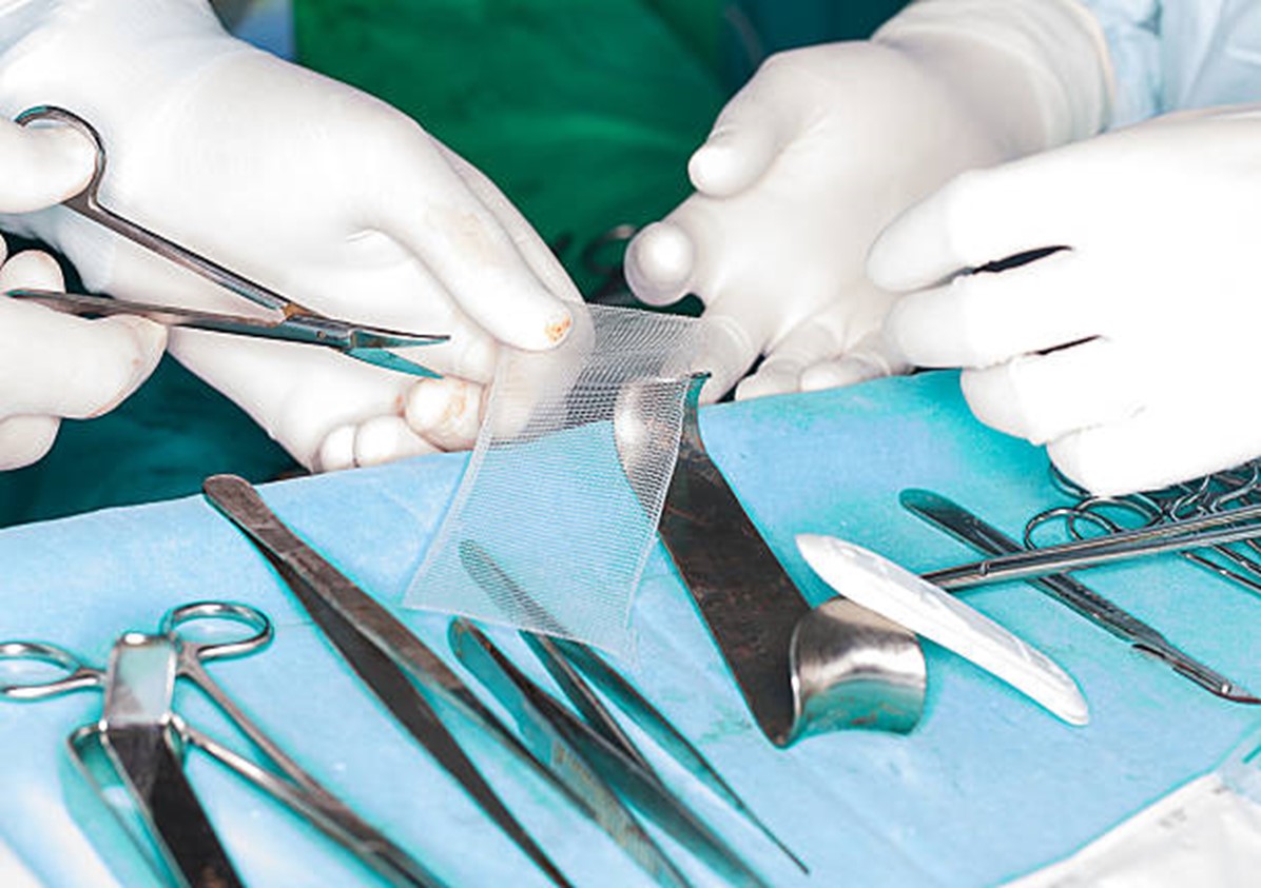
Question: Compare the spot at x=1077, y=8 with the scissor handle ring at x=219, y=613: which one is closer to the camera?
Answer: scissor handle ring at x=219, y=613

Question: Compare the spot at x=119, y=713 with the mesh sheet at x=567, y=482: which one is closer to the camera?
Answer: spot at x=119, y=713

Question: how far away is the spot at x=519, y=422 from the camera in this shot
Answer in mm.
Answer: 699

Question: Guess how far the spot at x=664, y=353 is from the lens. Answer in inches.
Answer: 28.5

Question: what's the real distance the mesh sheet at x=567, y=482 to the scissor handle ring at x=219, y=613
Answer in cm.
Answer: 12.8

